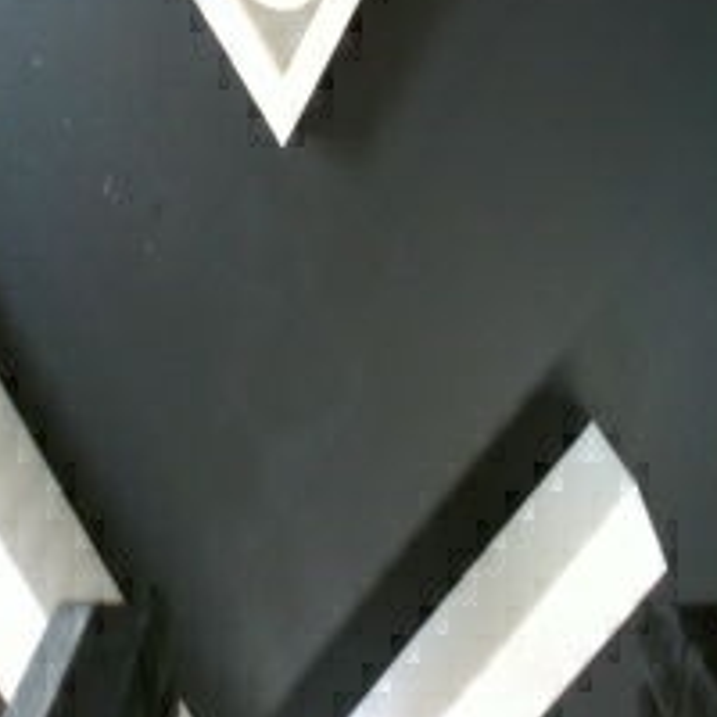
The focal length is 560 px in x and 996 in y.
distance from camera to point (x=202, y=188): 17.3 cm
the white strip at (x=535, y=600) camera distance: 17.0 cm
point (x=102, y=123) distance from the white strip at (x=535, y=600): 15.2 cm
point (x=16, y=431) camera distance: 17.7 cm
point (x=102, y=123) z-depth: 16.9 cm
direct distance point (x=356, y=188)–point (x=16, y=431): 11.3 cm
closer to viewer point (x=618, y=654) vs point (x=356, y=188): Point (x=356, y=188)
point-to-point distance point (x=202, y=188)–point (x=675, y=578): 18.1 cm
